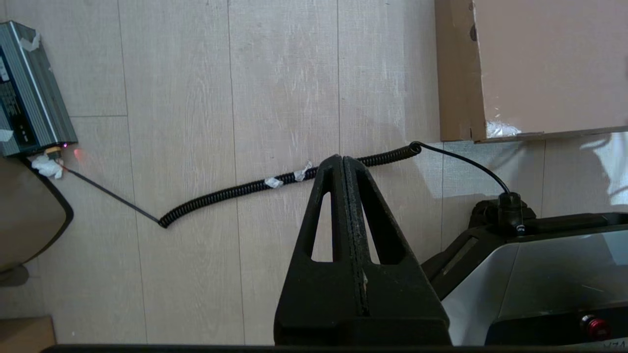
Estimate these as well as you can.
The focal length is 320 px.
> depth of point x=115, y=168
634mm.
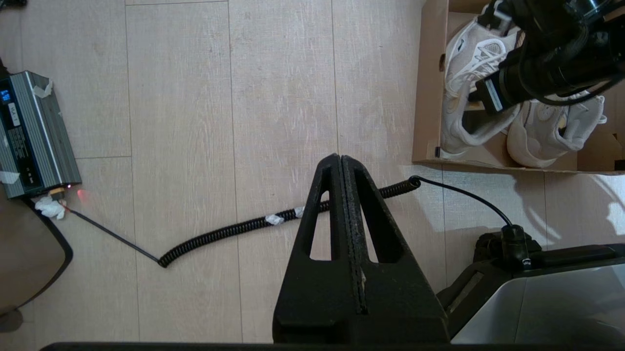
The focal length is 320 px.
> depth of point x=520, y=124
579mm.
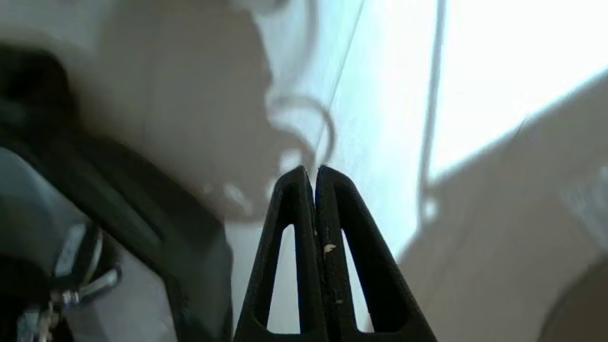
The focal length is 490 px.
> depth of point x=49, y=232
361mm.
